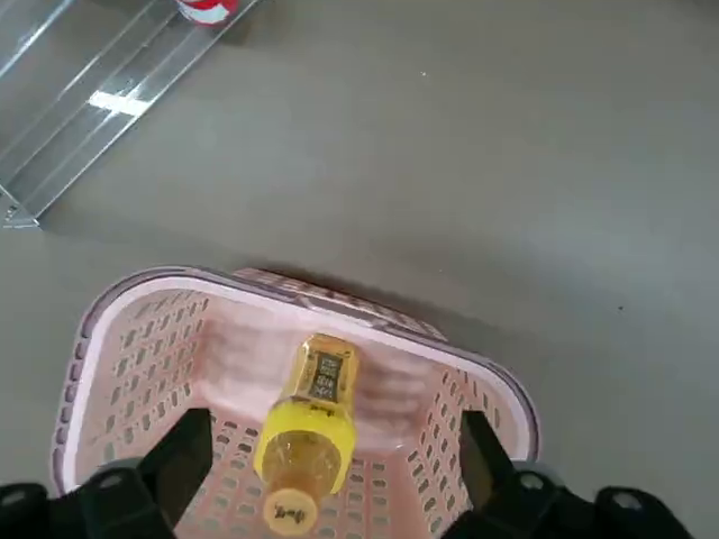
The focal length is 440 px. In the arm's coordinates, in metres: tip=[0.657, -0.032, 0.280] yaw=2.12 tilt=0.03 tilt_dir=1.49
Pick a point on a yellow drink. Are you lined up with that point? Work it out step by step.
Yellow drink: pixel (309, 432)
Going straight down, the gripper lands at: (346, 329)
Error right in the picture: about -0.024 m
Error up in the picture: about -0.062 m
Picture right, in the arm's axes = (cos(yaw), sin(yaw)) = (cos(2.12), sin(2.12)) = (-0.522, 0.853)
Picture up, in the arm's axes = (-sin(yaw), cos(yaw)) = (-0.853, -0.522)
Move = error right * picture right + error up * picture up = -0.024 * (-0.522, 0.853) + (-0.062) * (-0.853, -0.522) = (0.065, 0.012) m
Goal = tip + move = (0.657, -0.032) + (0.065, 0.012) = (0.722, -0.020) m
Length of the move = sqrt(0.065^2 + 0.012^2) = 0.066 m
Lined up (within 0.02 m)? 0.066 >= 0.02, so no
